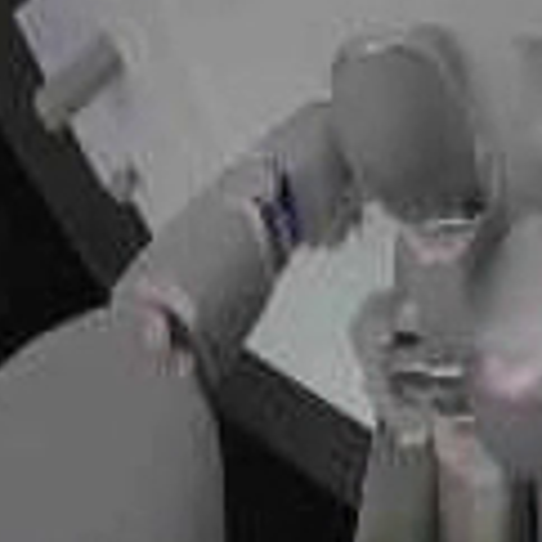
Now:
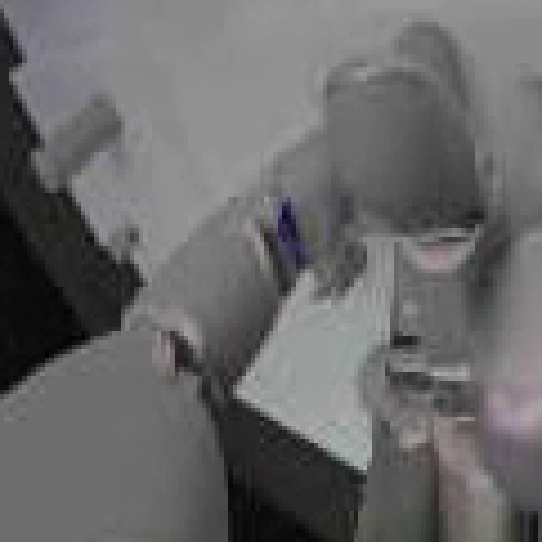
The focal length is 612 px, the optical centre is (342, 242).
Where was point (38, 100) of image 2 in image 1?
[40, 38]
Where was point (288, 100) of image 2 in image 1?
[287, 47]
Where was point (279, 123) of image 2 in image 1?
[279, 69]
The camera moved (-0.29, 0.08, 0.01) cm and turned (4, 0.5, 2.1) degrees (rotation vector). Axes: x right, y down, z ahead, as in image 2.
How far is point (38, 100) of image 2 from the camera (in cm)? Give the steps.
Match in image 1: (40, 38)
Lens distortion: too large to triangulate
Depth ≈ 30.0 cm
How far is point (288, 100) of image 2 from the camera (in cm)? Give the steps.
Match in image 1: (287, 47)
Lens distortion: too large to triangulate
Depth ≈ 17.2 cm
